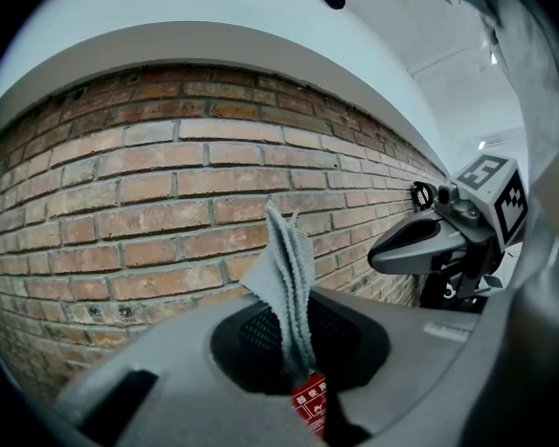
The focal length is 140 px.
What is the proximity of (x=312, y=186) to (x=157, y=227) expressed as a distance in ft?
1.160

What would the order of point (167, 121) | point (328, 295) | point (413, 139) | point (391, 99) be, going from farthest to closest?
point (413, 139)
point (391, 99)
point (167, 121)
point (328, 295)

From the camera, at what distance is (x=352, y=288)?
42.7cm

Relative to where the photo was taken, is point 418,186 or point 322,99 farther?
point 418,186

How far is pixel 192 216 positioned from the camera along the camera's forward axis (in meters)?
0.251

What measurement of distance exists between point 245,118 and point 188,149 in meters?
0.148

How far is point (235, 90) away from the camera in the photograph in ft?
0.891

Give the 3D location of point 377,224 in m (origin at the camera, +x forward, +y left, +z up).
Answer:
(0.488, -0.377, -0.007)

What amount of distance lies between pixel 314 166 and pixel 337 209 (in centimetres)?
14.0

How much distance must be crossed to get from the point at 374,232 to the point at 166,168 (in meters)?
0.640

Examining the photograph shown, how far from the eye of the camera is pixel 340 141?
1.339 feet

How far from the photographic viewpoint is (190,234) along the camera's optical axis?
0.819 feet

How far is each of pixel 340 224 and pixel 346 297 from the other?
0.345m

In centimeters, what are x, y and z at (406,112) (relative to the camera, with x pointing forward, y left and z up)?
(42.3, -58.9, 52.1)

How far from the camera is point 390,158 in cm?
55.8

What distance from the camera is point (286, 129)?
32.9 centimetres

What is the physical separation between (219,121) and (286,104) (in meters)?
0.194

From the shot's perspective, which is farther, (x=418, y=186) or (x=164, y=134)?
(x=418, y=186)

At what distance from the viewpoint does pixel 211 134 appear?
25.9 cm

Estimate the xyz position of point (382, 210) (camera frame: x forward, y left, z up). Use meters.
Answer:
(0.504, -0.417, 0.052)

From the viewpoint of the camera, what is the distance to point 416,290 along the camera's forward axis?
2.524ft

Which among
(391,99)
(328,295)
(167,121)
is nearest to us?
(328,295)

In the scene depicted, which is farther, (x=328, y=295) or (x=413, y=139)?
(x=413, y=139)
